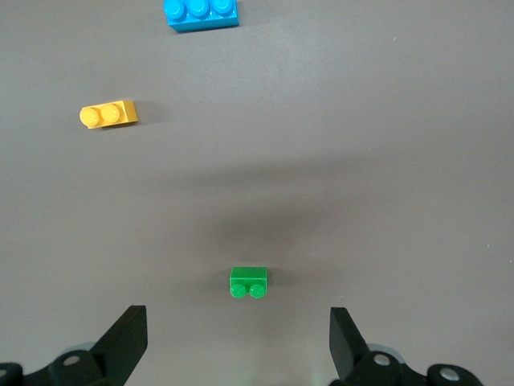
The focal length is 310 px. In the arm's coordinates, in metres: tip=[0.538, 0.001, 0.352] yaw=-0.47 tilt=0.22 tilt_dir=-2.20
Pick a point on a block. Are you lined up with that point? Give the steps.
Block: pixel (186, 15)
Going straight down, the gripper lands at: (260, 168)
Error right in the image ~ -0.092 m
Error up in the image ~ 0.215 m
Image right, in the arm's axes = (cos(yaw), sin(yaw)) = (cos(-0.47), sin(-0.47)) = (0.892, -0.453)
Image up, in the arm's axes = (-sin(yaw), cos(yaw)) = (0.453, 0.892)
Move = error right * image right + error up * image up = -0.092 * (0.892, -0.453) + 0.215 * (0.453, 0.892) = (0.015, 0.233) m
New position = tip + move = (0.538, 0.001) + (0.015, 0.233) = (0.553, 0.234) m
Length of the move = sqrt(0.015**2 + 0.233**2) = 0.233 m
Lined up (within 0.02 m)? 0.233 >= 0.02, so no
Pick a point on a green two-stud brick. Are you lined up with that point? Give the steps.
Green two-stud brick: pixel (246, 279)
Going straight down, the gripper lands at: (260, 168)
Error right in the image ~ -0.026 m
Error up in the image ~ -0.179 m
Image right, in the arm's axes = (cos(yaw), sin(yaw)) = (cos(-0.47), sin(-0.47)) = (0.892, -0.453)
Image up, in the arm's axes = (-sin(yaw), cos(yaw)) = (0.453, 0.892)
Move = error right * image right + error up * image up = -0.026 * (0.892, -0.453) + (-0.179) * (0.453, 0.892) = (-0.104, -0.148) m
New position = tip + move = (0.538, 0.001) + (-0.104, -0.148) = (0.434, -0.147) m
Length of the move = sqrt((-0.104)**2 + (-0.148)**2) = 0.181 m
Lined up (within 0.02 m)? 0.181 >= 0.02, so no
